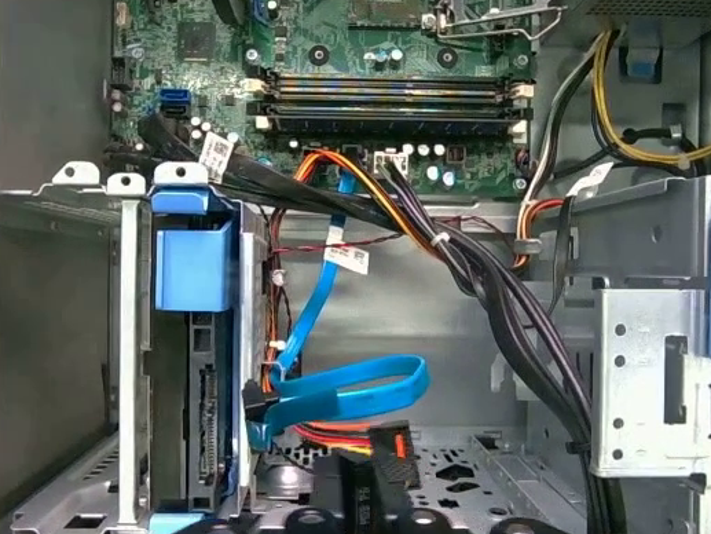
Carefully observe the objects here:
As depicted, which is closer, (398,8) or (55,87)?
(55,87)

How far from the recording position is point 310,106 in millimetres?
310

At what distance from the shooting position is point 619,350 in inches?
7.02

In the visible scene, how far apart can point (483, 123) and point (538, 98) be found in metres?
0.06

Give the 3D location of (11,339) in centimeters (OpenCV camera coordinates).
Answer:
(-12.8, 2.7, 19.5)

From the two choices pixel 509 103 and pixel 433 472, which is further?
pixel 509 103

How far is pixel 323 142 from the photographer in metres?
0.31

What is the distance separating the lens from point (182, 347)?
7.02 inches

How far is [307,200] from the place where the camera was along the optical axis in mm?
258

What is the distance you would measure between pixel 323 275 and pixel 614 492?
5.81 inches

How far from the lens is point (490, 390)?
34.0cm

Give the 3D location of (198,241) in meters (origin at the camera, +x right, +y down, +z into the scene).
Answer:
(-0.051, -0.008, 0.174)

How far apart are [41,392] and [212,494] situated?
9.9cm

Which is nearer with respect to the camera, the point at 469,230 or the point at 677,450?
the point at 677,450

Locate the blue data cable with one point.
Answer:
[347, 391]

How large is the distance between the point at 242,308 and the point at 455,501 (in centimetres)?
14.4

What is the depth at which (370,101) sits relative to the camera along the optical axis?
1.019ft

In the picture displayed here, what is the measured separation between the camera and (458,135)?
32.2 cm

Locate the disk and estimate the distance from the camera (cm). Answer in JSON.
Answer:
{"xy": [205, 417], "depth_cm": 18.0}
